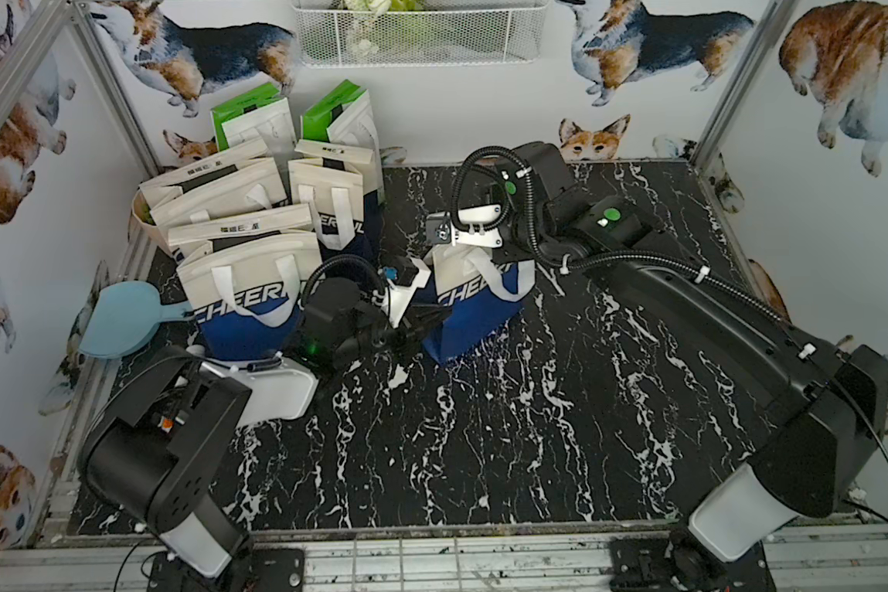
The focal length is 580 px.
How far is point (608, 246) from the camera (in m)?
0.532
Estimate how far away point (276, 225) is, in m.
0.803
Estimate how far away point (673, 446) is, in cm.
86.5
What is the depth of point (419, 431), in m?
0.880
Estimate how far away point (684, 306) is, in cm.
50.0
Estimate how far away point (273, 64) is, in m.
1.084
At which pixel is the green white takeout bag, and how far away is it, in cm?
(262, 117), 96.5 cm
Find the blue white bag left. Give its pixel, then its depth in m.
(249, 180), 0.881 m
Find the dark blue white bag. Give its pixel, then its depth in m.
(325, 180), 0.867 m
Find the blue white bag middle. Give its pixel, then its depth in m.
(244, 280), 0.824 m
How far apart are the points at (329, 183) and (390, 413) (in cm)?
37.0
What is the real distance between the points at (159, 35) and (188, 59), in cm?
6.2
